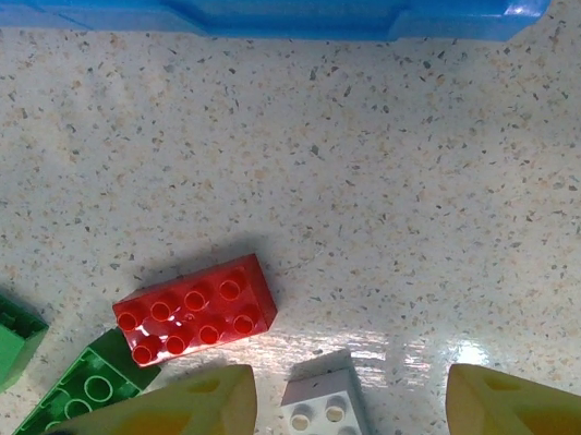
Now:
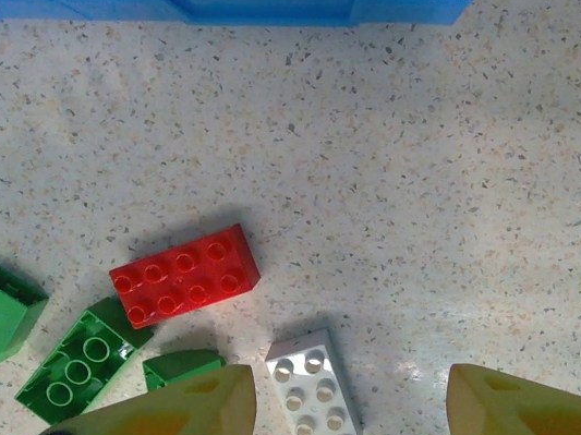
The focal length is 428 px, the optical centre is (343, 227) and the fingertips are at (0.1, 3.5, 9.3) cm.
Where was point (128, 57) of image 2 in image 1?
[134, 68]
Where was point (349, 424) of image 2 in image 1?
out of view
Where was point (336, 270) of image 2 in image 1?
[360, 307]
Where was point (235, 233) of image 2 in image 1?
[251, 265]
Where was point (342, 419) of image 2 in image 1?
out of view
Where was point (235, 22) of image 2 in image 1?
[255, 34]
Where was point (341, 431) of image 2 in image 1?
out of view
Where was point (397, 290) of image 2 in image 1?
[427, 330]
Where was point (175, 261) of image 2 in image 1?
[185, 299]
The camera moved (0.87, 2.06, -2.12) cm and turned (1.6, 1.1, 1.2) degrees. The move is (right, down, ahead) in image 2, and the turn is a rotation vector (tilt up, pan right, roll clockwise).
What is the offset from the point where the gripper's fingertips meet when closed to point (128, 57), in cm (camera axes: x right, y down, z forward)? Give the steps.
In image 1: (134, 68)
Lens distortion: small
Corrected for the turn = (134, 68) rotated by (-1.6, -1.1, -1.2) degrees = (123, 84)
Disparity in y = 84 − 57 = 27 px
Pixels from centre = 84 − 227 = -143 px
Depth = (focal length × move down − pixels from centre × move ahead) / disparity = (428 × 2.06 − (-143) × (-2.12)) / 27 = (881.68 − 303.16) / 27 = 578.52 / 27 = 21.4 cm
Right of the camera ≈ -10.9 cm
Down from the camera ≈ -8.6 cm
Offset = (right, down, depth) − fingertips = (-10.9, -8.6, 21.4) − (0.1, 3.5, 9.3) = (-11.0, -12.1, 12.1) cm
Would the fingertips close on that exact spot? no
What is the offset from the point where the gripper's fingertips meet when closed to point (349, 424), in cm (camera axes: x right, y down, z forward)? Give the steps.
In image 1: out of view, so can't triangulate
Depth ≈ 21.3 cm
Right of the camera = (x − centre x) × depth / focal length = (349 − 343) × 21.3 / 428 = 0.3 cm
Down from the camera = (y − centre y) × depth / focal length = (424 − 227) × 21.3 / 428 = 9.8 cm
Offset = (right, down, depth) − fingertips = (0.3, 9.8, 21.3) − (0.1, 3.5, 9.3) = (0.2, 6.3, 12.0) cm
Would the fingertips close on that exact spot? no
